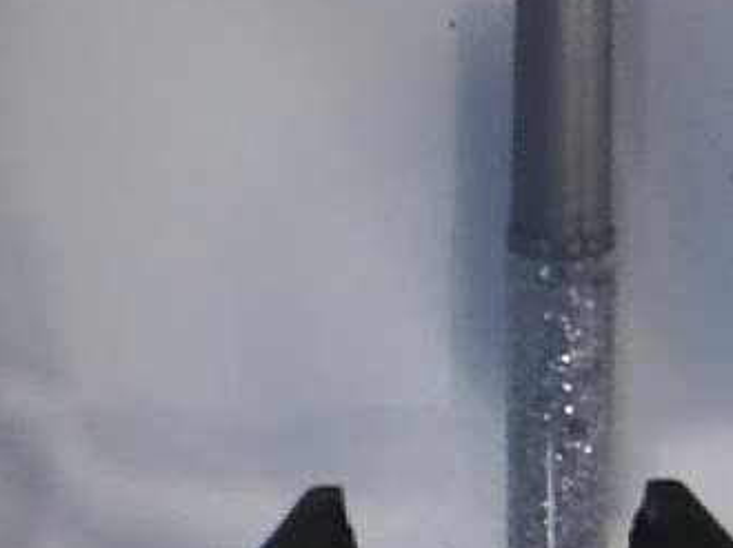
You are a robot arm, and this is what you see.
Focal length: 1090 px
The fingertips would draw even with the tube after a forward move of 0.02 m.
